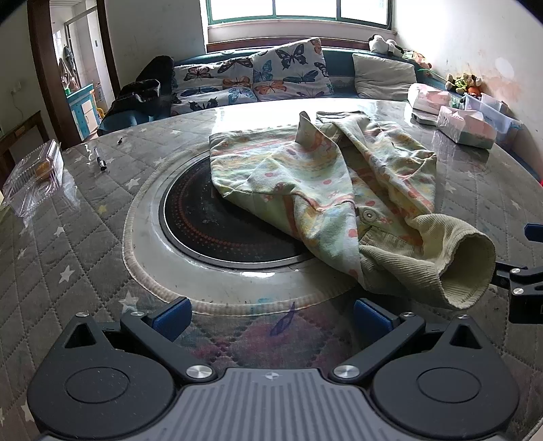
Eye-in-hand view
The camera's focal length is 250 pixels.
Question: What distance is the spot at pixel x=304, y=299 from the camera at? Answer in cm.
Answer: 19 cm

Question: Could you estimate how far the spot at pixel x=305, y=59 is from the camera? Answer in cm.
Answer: 153 cm

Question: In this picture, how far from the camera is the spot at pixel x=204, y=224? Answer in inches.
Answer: 10 in

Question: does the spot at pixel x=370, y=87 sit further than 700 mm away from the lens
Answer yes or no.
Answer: yes

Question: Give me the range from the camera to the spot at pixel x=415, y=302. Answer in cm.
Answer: 17 cm

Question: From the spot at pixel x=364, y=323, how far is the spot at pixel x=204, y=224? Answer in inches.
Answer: 8 in

